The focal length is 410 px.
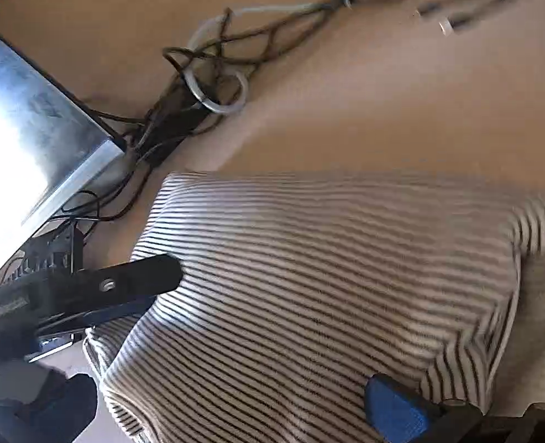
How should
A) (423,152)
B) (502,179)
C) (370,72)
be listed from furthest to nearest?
(370,72) → (423,152) → (502,179)

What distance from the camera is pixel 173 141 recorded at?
48.2 centimetres

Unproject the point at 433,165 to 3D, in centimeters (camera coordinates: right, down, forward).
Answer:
(10.4, -3.8, 24.6)

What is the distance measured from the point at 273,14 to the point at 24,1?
290 mm

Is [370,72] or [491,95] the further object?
[370,72]

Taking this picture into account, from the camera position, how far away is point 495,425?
71mm

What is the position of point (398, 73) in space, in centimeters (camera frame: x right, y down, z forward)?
(11.1, -13.0, 32.6)

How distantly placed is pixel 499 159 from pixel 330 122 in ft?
0.532

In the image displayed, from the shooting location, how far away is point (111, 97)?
0.477 metres

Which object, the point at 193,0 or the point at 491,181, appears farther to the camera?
the point at 193,0

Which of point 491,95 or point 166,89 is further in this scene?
point 166,89

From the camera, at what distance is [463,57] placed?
286 mm

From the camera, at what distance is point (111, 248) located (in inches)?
19.16

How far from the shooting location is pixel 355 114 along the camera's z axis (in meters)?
0.331

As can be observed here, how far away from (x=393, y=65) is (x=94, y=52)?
338mm

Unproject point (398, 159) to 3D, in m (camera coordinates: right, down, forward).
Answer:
(0.087, -0.044, 0.269)

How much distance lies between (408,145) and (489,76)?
8.8cm

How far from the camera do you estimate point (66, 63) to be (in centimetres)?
43.5

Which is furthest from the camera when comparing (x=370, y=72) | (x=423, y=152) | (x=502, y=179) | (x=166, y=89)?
(x=166, y=89)

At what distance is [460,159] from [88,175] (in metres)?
0.284

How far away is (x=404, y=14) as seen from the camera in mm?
363

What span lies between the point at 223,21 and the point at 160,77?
0.106m

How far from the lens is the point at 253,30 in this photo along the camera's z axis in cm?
41.0
